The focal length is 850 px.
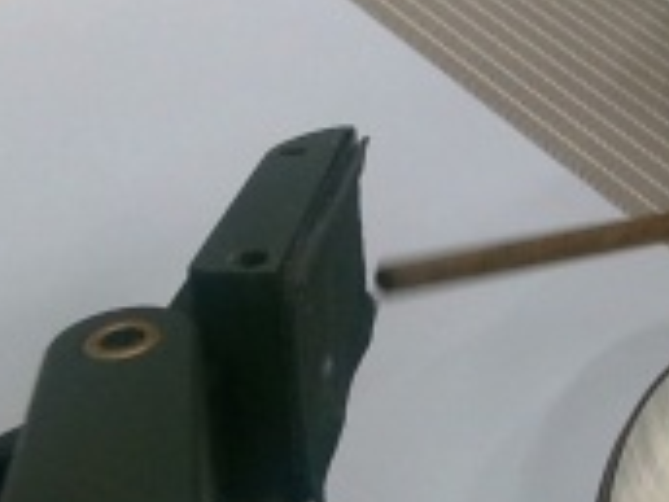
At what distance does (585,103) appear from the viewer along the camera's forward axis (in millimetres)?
365

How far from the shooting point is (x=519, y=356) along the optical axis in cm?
28.1

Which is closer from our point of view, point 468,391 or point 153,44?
point 468,391

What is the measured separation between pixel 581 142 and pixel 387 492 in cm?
17.7

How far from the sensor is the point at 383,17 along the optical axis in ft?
1.284

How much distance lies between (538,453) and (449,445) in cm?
2.8

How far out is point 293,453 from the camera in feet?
0.272

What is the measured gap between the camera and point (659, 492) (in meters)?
0.228

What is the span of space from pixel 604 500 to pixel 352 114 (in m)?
0.194

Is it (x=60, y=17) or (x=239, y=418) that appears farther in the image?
(x=60, y=17)

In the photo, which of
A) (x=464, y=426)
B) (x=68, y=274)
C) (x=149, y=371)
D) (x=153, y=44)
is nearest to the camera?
(x=149, y=371)

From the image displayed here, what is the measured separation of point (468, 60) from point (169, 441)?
1.103ft

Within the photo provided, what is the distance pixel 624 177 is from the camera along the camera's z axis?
0.337 metres

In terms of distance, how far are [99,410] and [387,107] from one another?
29.6 centimetres

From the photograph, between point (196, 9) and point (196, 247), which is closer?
point (196, 247)

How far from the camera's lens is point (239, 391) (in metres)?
0.082

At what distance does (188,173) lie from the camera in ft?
1.060

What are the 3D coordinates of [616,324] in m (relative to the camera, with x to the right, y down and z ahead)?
(0.101, 0.027, 0.291)

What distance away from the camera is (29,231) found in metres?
0.302

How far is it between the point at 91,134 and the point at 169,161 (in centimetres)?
3.1

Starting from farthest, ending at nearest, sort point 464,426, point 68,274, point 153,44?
point 153,44 > point 68,274 > point 464,426

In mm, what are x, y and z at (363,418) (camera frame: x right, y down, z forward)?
(10, 51, 264)

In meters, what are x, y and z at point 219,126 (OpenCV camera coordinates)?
(-0.043, -0.049, 0.340)
